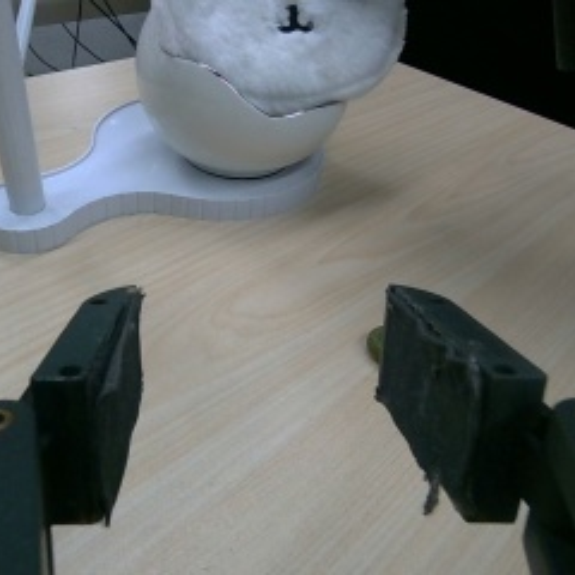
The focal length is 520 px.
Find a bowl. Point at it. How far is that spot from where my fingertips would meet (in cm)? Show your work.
Where the fingertips would meet: pixel (264, 322), depth ≈ 11.4 cm
Bowl: pixel (228, 128), depth ≈ 29.0 cm
Forward = object depth - fingertip depth = 29.0 - 11.4 = 17.6 cm
Right of the fingertips ≈ -0.5 cm
Down from the fingertips ≈ -9.6 cm
Straight-line distance = √(forward² + right² + down²) = √(17.6² + (-0.5)² + (-9.6)²) = 20.1 cm
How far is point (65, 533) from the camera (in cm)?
18.0
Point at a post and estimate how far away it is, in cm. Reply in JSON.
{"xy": [1, 109], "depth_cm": 25.3}
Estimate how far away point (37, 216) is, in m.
0.293
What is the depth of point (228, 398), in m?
0.228
